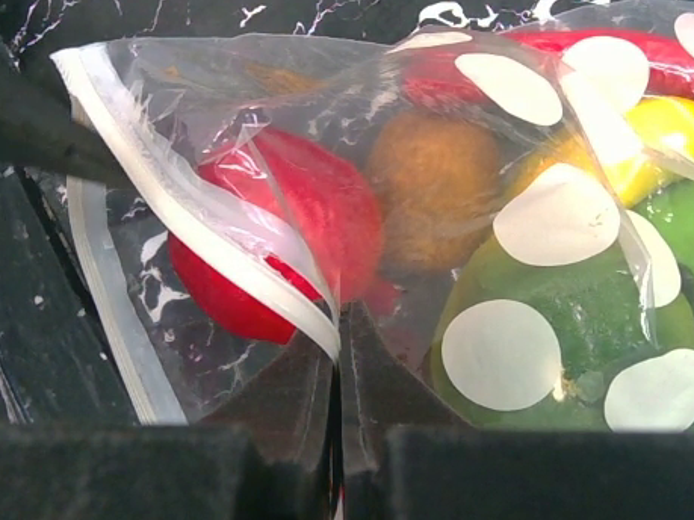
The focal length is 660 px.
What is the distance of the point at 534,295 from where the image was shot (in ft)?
0.46

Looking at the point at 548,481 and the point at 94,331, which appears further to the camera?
the point at 94,331

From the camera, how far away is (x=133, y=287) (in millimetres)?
346

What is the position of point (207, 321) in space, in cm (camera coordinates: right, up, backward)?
(-7.0, -3.1, -33.3)

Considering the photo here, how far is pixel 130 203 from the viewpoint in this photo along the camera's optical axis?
0.35 metres

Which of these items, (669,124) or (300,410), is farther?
(669,124)

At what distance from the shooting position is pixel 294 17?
1.052ft

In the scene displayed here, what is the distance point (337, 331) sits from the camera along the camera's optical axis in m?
0.12

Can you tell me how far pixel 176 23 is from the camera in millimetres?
341

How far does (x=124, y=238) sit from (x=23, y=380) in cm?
10.3

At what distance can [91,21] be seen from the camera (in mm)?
357

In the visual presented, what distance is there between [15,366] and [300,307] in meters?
0.30

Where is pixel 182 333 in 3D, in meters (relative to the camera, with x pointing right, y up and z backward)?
(-0.084, -0.037, -0.338)

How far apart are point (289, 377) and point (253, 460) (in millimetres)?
58

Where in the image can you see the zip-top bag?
(611, 236)

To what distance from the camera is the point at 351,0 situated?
12.30 inches

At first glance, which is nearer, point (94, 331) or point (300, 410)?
point (300, 410)
